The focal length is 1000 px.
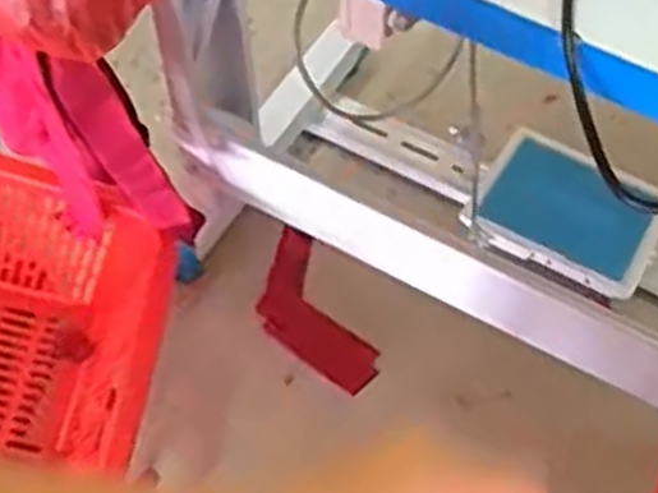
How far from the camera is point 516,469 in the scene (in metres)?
1.19

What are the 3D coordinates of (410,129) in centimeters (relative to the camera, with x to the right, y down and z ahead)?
(11.4, -16.1, 137.8)

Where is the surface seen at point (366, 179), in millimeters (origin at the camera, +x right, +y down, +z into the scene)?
(54, -94, 1408)

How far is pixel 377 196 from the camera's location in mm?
1399

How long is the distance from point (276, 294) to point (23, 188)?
1.130ft

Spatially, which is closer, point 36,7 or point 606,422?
point 36,7

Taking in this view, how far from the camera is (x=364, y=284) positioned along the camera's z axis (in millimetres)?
1299

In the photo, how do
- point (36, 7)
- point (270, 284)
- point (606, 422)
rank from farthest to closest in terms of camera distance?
1. point (270, 284)
2. point (606, 422)
3. point (36, 7)

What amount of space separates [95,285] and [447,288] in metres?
0.43

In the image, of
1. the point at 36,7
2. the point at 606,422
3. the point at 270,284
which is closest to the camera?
the point at 36,7

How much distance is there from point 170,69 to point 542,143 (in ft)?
1.71

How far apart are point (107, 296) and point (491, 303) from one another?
1.520 ft

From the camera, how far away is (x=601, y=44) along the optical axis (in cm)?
53.8

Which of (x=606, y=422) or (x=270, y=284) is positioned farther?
(x=270, y=284)

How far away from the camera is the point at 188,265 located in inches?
49.92

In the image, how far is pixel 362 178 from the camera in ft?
4.63

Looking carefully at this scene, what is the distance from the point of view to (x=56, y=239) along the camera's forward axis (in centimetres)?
120.6

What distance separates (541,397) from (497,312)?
148 mm

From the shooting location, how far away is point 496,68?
139.9cm

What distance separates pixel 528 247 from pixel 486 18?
702 millimetres

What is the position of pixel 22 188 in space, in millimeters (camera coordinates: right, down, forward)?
(-336, -65, 1149)

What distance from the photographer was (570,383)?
3.884ft
